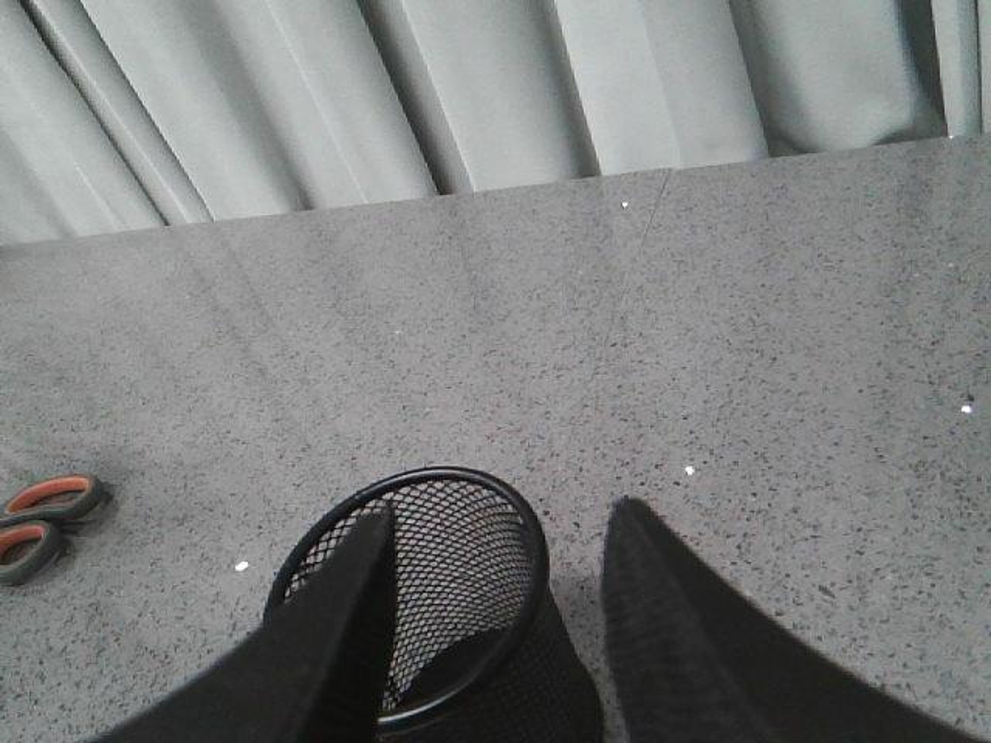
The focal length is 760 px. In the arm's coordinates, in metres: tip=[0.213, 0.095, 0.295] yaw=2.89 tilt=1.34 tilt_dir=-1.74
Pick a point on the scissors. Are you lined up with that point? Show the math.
Scissors: pixel (64, 502)
Going straight down, the gripper lands: below the image
Offset right in the image ~ -0.332 m
Offset up in the image ~ 0.263 m
Image right, in the arm's axes = (cos(yaw), sin(yaw)) = (cos(2.89), sin(2.89)) = (-0.969, 0.249)
Image up, in the arm's axes = (-sin(yaw), cos(yaw)) = (-0.249, -0.969)
Move = offset right * image right + offset up * image up = -0.332 * (-0.969, 0.249) + 0.263 * (-0.249, -0.969) = (0.256, -0.338) m
New position = tip + move = (0.213, 0.095) + (0.256, -0.338) = (0.469, -0.243) m
Length of the move = sqrt(0.256**2 + (-0.338)**2) = 0.424 m
Lined up (within 0.02 m)? 0.424 >= 0.02, so no
